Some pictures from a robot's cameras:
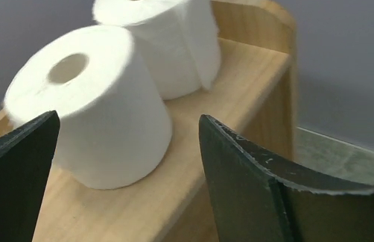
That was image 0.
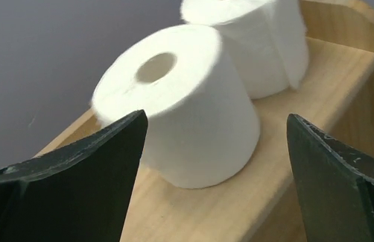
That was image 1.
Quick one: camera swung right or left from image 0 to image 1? left
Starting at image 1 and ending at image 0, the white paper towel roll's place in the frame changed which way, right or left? left
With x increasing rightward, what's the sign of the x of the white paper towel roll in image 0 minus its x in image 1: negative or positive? negative
